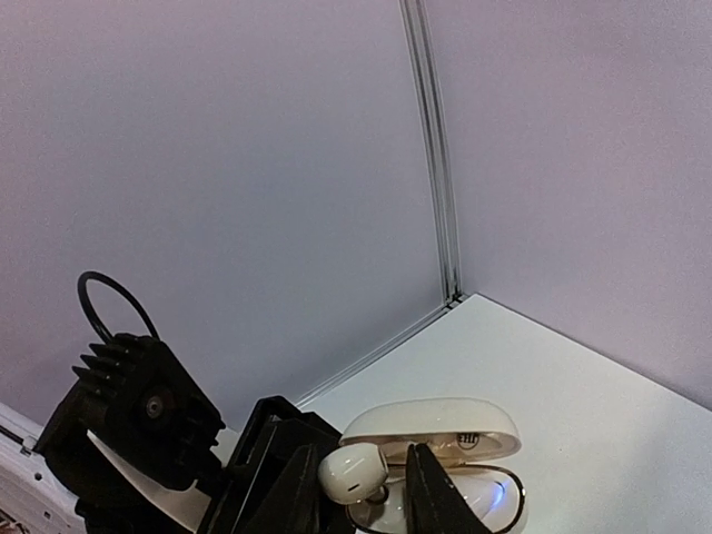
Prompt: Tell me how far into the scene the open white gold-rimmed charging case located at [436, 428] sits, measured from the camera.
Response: It's about 9 centimetres away.

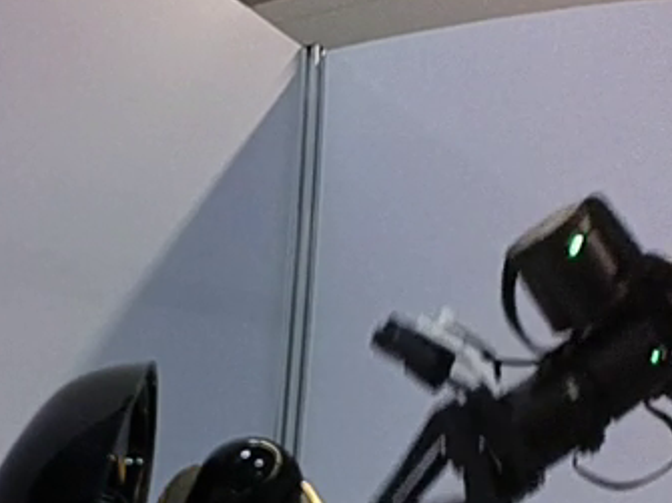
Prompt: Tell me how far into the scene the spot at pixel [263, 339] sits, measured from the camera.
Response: It's about 99 centimetres away.

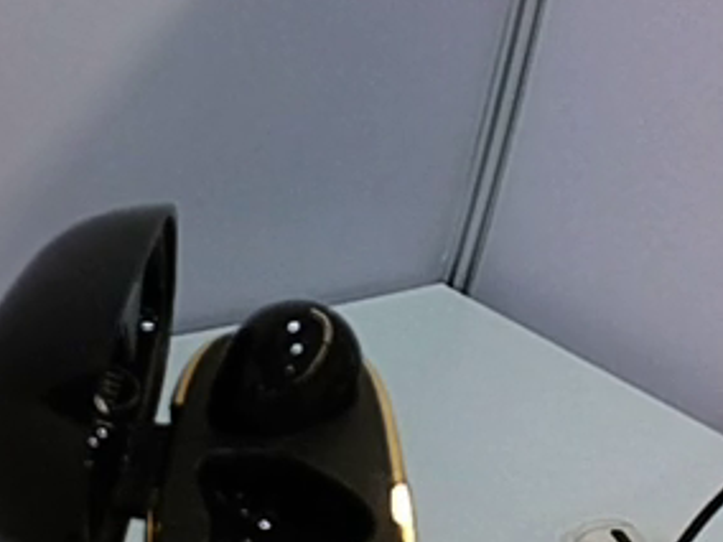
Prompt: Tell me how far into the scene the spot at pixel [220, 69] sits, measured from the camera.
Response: It's about 70 centimetres away.

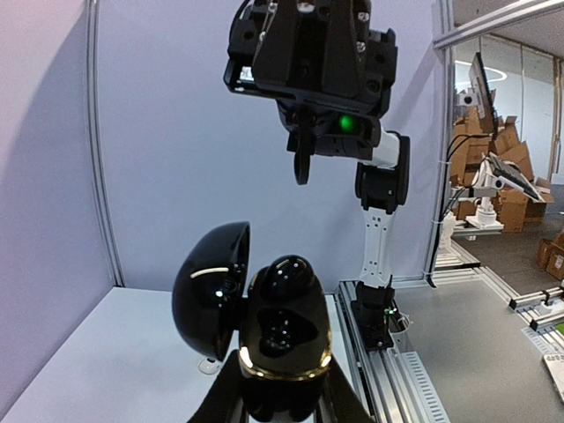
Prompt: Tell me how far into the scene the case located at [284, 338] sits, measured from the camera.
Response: It's about 7 centimetres away.

